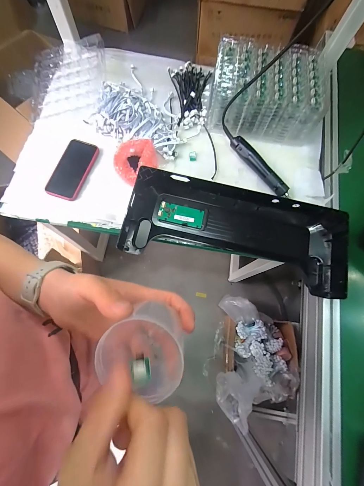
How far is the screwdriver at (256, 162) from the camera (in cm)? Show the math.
Edge pixels: (232, 137), (287, 195)
Actual size across the line of sight ≈ 21.4 cm
Size in pixels = √((287 - 232)² + (195 - 137)²) = 80 px
Focal length ≈ 230 px
Distance from the camera = focal length × actual size / size in pixels = 230 × 21.4 / 80 = 61.5 cm
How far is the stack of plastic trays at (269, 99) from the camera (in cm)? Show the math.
Edge pixels: (212, 81), (329, 99)
Actual size across the line of sight ≈ 32.5 cm
Size in pixels = √((329 - 212)² + (99 - 81)²) = 118 px
Distance from the camera = focal length × actual size / size in pixels = 230 × 32.5 / 118 = 63.3 cm
